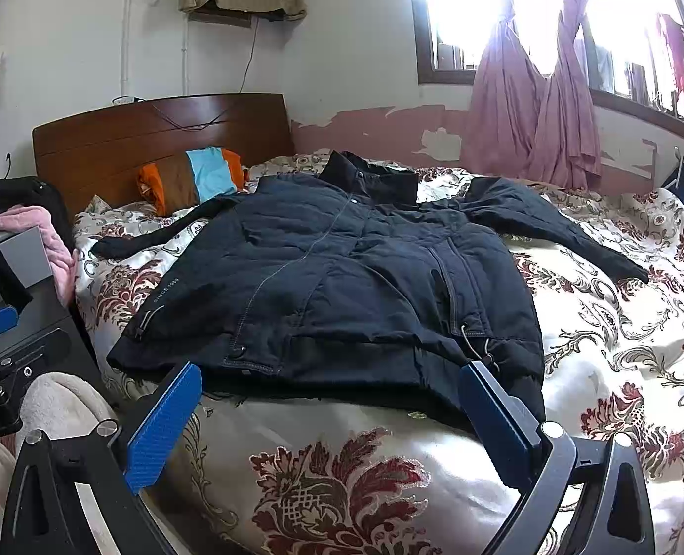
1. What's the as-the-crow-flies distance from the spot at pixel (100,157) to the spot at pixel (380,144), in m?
~1.365 metres
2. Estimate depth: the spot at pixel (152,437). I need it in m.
~0.067 metres
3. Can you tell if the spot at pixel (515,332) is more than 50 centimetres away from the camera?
no
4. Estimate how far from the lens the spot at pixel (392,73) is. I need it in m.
~1.302 metres
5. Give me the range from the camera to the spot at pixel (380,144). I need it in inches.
~60.0 inches
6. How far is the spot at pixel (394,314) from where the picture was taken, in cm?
~24.8 centimetres
